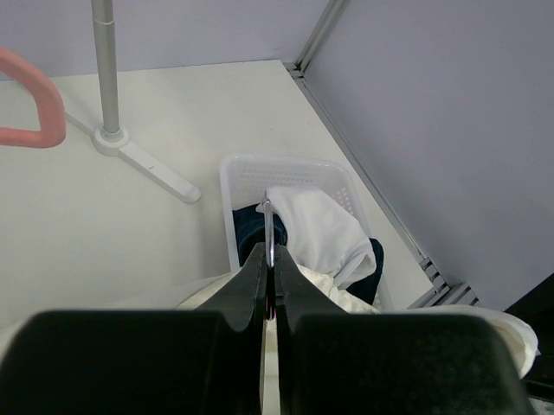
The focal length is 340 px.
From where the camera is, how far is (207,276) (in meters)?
0.562

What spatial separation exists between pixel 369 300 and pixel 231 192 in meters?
0.304

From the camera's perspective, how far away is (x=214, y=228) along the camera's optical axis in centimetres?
60.7

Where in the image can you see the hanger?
(268, 226)

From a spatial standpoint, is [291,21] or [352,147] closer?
[291,21]

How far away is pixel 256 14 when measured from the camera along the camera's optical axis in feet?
2.442

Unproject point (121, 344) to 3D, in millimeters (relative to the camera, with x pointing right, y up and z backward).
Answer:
(-15, -13, -32)

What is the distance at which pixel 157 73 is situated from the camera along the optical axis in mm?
725

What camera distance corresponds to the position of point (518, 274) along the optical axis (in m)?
0.705

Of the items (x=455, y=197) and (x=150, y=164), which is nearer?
(x=150, y=164)

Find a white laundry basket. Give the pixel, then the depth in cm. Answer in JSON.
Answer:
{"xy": [286, 165], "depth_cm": 61.9}

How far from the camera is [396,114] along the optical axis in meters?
0.810

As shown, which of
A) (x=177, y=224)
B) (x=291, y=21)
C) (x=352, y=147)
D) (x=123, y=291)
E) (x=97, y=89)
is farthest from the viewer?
(x=352, y=147)

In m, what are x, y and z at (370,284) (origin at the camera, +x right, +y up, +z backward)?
(0.155, -0.123, -0.564)

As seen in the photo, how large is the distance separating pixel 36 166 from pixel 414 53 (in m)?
0.763

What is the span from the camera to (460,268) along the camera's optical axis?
2.645 feet

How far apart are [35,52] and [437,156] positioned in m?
0.813

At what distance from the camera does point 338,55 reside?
2.911 feet

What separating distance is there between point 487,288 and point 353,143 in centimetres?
48.5
